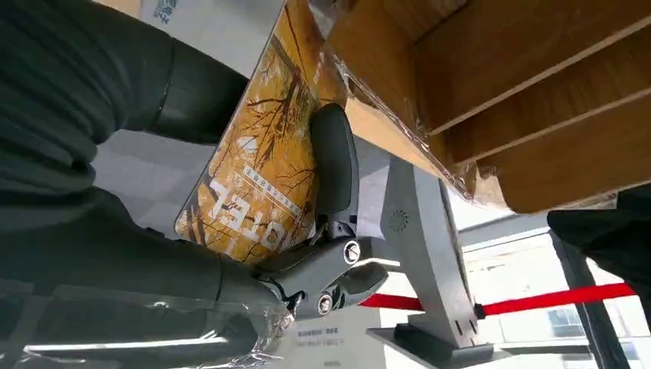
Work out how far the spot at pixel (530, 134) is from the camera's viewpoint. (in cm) 13.0 cm
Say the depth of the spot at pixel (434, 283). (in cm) 117.4 cm
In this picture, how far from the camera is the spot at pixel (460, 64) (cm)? 13.6 cm
